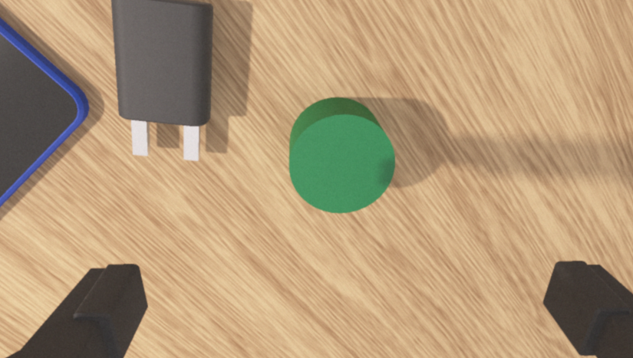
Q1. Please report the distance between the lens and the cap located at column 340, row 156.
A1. 17.2 cm.

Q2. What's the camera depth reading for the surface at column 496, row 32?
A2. 18.4 cm.

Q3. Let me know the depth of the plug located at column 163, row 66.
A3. 16.4 cm.

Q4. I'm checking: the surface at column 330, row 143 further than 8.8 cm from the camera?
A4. Yes.

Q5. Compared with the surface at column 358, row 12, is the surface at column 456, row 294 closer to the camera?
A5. No.

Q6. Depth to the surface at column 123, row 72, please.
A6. 16.5 cm.

